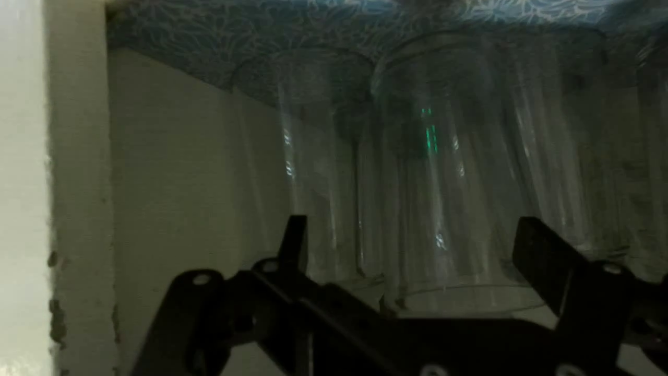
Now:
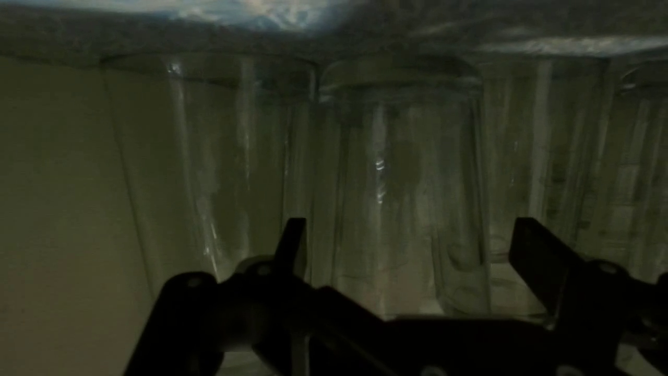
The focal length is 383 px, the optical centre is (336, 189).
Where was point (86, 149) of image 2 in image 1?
[219, 137]
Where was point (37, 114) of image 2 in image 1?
[195, 107]
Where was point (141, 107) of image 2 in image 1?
[253, 118]
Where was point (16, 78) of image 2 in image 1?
[186, 84]
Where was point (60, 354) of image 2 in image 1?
hidden
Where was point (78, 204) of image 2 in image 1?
[213, 171]
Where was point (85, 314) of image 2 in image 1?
[212, 251]
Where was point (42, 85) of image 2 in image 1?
[198, 92]
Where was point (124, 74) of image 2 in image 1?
[243, 95]
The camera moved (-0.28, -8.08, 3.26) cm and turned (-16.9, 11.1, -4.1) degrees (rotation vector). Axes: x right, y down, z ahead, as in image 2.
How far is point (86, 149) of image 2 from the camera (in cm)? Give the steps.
In image 1: (219, 137)
Lens distortion: small
Without the rotation = (219, 137) rotated by (16.9, -11.1, 4.1) degrees = (124, -11)
Disparity in y = -11 - 149 = -160 px
Pixels from centre = -11 - 189 = -200 px
Depth = (focal length * move down - pixels from centre * move ahead) / disparity = (383 * (-8.08) - (-200) * 3.26) / (-160) = (-3094.64 - (-652)) / (-160) = -2442.64 / (-160) = 15.3 cm
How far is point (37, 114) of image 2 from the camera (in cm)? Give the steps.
In image 1: (195, 107)
Lens distortion: small
Without the rotation = (195, 107) rotated by (16.9, -11.1, 4.1) degrees = (89, -56)
Disparity in y = -56 - 114 = -170 px
Pixels from centre = -56 - 189 = -245 px
Depth = (focal length * move down - pixels from centre * move ahead) / disparity = (383 * (-8.08) - (-245) * 3.26) / (-170) = (-3094.64 - (-798.7)) / (-170) = -2295.94 / (-170) = 13.5 cm
